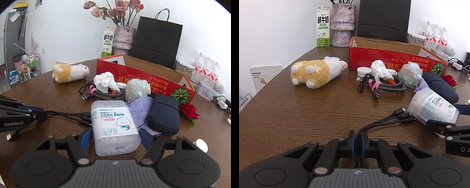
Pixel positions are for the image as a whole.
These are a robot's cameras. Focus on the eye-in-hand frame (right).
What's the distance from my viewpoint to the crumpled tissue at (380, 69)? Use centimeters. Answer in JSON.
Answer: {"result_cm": 29.0}
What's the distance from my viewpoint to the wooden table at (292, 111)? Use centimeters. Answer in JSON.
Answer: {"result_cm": 20.6}
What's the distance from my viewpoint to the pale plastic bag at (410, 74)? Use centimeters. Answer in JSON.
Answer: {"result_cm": 27.6}
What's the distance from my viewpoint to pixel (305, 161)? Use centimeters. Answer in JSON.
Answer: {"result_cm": 6.3}
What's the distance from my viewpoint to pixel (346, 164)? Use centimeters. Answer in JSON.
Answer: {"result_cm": 13.3}
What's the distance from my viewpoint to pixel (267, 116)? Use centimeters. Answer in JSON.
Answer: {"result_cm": 19.1}
